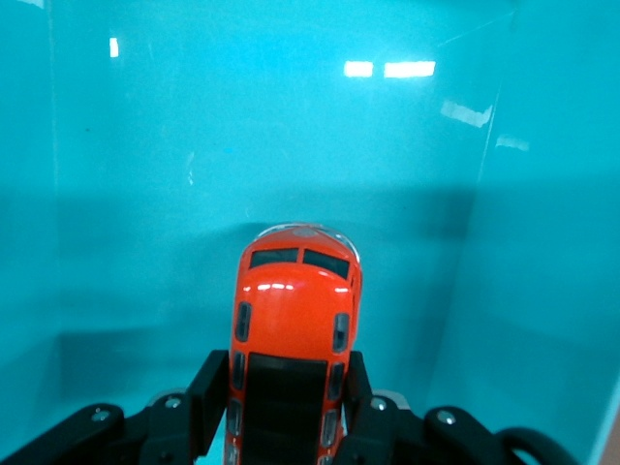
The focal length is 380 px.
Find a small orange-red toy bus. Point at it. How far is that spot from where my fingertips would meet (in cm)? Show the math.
Where the fingertips would meet: at (287, 370), depth ≈ 16.4 cm
Small orange-red toy bus: at (300, 270), depth ≈ 12.5 cm
Ahead = object depth - fingertip depth = 12.5 - 16.4 = -3.9 cm
Right of the fingertips ≈ 0.7 cm
Down from the fingertips ≈ -4.7 cm
Total distance = sqrt(ahead^2 + right^2 + down^2) = sqrt((-3.9)^2 + 0.7^2 + (-4.7)^2) = 6.1 cm
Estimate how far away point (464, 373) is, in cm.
20.4
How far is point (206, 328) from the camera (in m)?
0.205
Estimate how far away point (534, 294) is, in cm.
16.6
